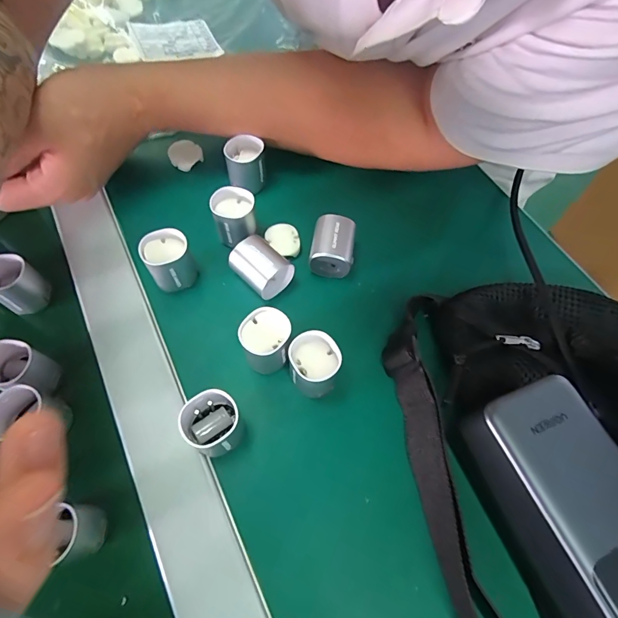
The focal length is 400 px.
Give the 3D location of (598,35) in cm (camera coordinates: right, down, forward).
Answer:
(11.8, -11.2, 16.4)

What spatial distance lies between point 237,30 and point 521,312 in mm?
410

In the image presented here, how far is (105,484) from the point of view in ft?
0.787

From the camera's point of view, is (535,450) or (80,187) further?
(80,187)

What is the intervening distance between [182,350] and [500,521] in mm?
213

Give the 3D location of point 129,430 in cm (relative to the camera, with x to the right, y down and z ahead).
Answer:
(-10.9, 7.4, 24.1)

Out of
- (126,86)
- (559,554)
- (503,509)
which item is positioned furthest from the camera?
(126,86)

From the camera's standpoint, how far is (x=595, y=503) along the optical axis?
179mm

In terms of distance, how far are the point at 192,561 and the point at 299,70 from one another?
32.0cm

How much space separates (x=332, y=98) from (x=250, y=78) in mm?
61

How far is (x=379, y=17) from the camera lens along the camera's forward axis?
21.2 cm

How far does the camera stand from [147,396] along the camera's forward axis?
25.3 cm

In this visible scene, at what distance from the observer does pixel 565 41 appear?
174mm

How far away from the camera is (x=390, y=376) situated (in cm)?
26.0

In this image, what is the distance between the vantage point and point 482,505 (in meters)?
0.224

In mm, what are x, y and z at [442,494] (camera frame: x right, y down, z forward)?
(70, 97, 210)

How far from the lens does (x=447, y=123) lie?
0.876ft

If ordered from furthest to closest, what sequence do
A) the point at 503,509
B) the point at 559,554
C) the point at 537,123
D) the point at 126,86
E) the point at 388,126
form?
the point at 388,126, the point at 126,86, the point at 537,123, the point at 503,509, the point at 559,554

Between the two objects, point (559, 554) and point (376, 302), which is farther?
point (376, 302)

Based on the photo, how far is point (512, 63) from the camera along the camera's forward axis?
0.659 ft

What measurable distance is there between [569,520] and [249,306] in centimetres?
21.1

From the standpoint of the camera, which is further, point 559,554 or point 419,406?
point 419,406

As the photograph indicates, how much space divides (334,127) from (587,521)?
0.285 metres
